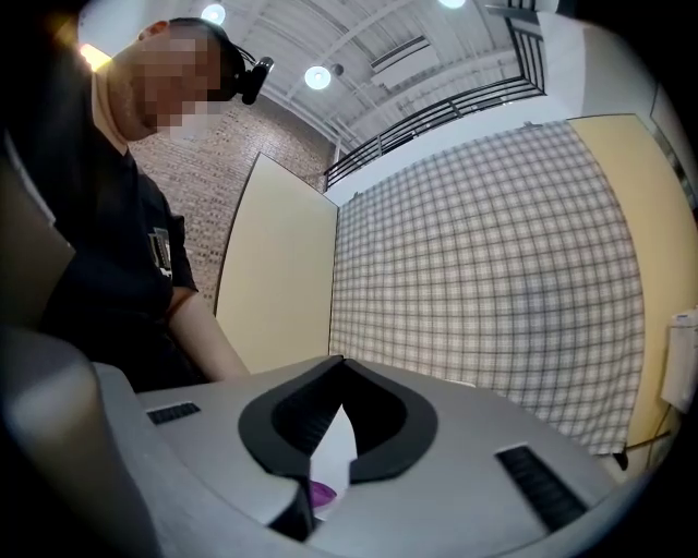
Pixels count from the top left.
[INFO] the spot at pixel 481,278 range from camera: 65 cm.
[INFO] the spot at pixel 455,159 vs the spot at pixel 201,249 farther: The spot at pixel 201,249.
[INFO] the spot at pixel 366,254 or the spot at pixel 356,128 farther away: The spot at pixel 356,128.
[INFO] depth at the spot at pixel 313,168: 322 cm.
